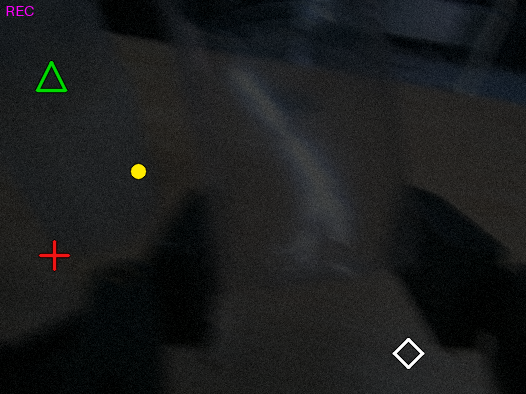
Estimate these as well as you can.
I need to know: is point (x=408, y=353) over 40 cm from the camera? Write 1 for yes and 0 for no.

0

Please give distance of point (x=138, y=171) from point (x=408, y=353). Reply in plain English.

Between point (x=138, y=171) and point (x=408, y=353), the distance is 17.5 cm.

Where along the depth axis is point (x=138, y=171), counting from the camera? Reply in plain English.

The distance from the camera to point (x=138, y=171) is 20.4 cm.

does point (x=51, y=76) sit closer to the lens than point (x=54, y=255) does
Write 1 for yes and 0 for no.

1

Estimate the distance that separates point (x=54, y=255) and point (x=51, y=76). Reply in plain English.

The distance of point (x=54, y=255) from point (x=51, y=76) is about 11.6 cm.

